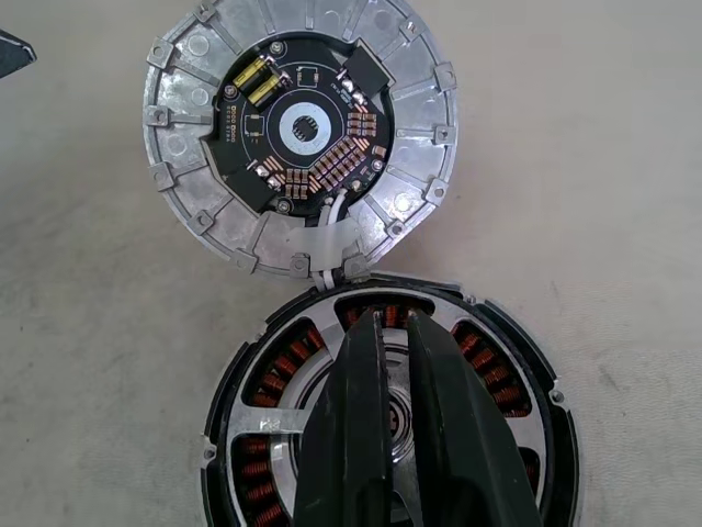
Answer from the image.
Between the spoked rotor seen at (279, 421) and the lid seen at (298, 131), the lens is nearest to the spoked rotor.
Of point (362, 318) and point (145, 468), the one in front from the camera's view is point (362, 318).
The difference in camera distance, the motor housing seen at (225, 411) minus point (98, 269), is -8 cm.
